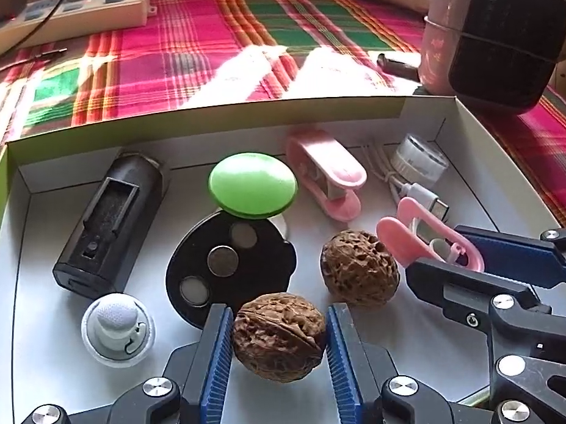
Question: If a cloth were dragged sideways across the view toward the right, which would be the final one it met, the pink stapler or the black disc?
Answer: The pink stapler.

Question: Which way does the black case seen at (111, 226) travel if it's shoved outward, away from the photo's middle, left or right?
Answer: Left.

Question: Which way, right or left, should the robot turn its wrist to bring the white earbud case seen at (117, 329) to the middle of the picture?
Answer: Left.

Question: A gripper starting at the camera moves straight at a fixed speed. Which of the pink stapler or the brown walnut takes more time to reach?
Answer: The pink stapler.

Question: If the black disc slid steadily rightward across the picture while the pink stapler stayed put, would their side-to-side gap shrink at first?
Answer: Yes.

